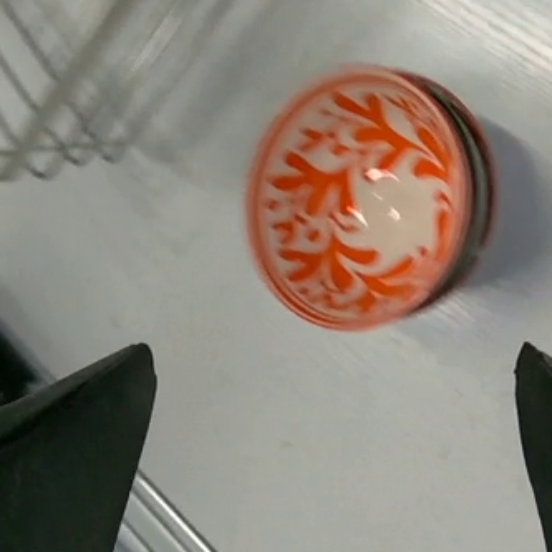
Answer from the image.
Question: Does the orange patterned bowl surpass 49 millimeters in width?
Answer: yes

